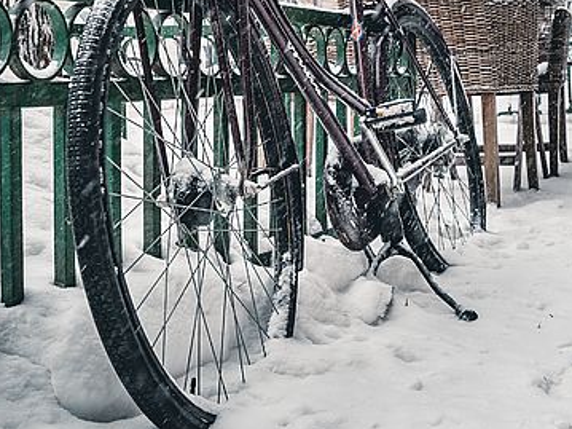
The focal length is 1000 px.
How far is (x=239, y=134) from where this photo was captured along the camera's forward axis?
2.40m

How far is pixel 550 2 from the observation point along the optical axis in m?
5.10

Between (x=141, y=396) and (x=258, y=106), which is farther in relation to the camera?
(x=258, y=106)

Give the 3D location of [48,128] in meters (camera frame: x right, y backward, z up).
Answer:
(-0.90, -3.95, 0.33)

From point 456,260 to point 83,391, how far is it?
73.6 inches

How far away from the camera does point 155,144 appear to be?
7.39 feet

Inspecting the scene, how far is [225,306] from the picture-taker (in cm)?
246

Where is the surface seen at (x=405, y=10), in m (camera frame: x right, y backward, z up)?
(0.42, -3.43, 0.71)

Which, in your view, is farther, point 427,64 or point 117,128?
point 427,64

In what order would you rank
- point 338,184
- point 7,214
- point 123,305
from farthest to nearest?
point 338,184
point 7,214
point 123,305

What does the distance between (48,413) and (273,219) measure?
0.78 m

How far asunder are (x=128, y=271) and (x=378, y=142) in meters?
0.81

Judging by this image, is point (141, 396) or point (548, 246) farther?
point (548, 246)

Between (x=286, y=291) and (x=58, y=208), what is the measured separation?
1.90 ft

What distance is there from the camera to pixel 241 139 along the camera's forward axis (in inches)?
94.6

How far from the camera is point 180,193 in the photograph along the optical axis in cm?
216

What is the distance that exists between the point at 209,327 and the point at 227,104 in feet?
1.71

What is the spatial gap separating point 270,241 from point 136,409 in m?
0.79

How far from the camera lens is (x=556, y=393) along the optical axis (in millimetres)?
2268

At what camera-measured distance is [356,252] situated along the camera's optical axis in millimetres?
3015

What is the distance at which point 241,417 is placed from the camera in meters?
2.08

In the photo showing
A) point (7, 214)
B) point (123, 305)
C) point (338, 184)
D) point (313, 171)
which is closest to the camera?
point (123, 305)

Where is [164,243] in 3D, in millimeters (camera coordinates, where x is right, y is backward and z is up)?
(-320, -2743, -75)
